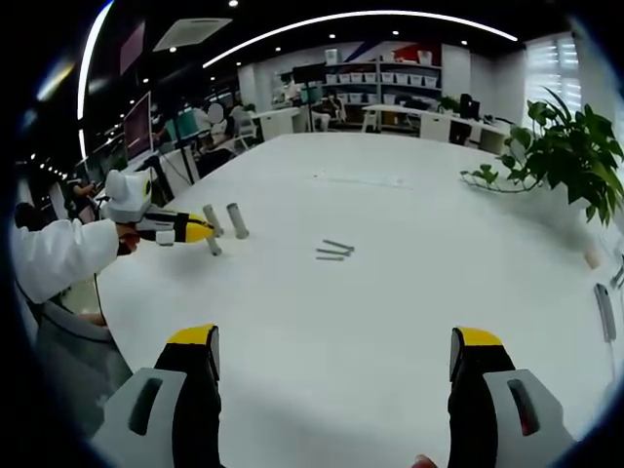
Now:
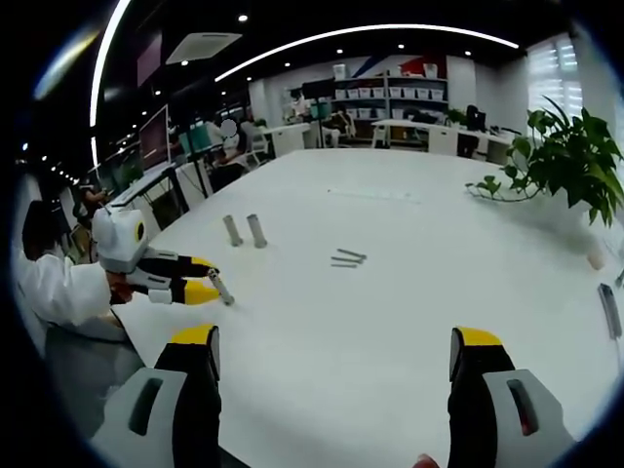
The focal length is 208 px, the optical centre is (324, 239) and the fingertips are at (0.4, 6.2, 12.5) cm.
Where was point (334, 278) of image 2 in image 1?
[321, 271]
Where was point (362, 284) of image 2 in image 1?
[351, 277]
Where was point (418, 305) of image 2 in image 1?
[411, 302]
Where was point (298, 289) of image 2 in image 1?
[282, 284]
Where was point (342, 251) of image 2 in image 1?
[329, 242]
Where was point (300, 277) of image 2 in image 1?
[284, 271]
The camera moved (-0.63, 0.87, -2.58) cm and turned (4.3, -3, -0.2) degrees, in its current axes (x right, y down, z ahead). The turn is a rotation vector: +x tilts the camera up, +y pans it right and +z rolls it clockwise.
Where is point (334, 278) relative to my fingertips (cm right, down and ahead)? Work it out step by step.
Same point in image 1: (321, 271)
Lens distortion: small
Without the rotation = (321, 271) rotated by (-4.3, 3, 0.2) degrees = (332, 287)
Parallax in y = 287 - 278 = 9 px, too small to triangulate
Depth by eye: about 30.6 cm
Right of the camera = (x - centre x) * depth / focal length = (334 - 324) * 30.6 / 208 = 1.5 cm
Down from the camera = (y - centre y) * depth / focal length = (278 - 239) * 30.6 / 208 = 5.7 cm
Offset = (right, down, depth) - fingertips = (1.5, 5.7, 30.6) - (0.4, 6.2, 12.5) = (1.1, -0.5, 18.1) cm
Between the fingers? no
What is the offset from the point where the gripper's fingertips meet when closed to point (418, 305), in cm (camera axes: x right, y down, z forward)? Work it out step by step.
Same point in image 1: (411, 302)
Lens distortion: too large to triangulate
Depth by eye: about 24.3 cm
Right of the camera: about 12.4 cm
Down from the camera: about 8.7 cm
Offset = (right, down, depth) - fingertips = (12.4, 8.7, 24.3) - (0.4, 6.2, 12.5) = (12.0, 2.5, 11.8) cm
Between the fingers? no
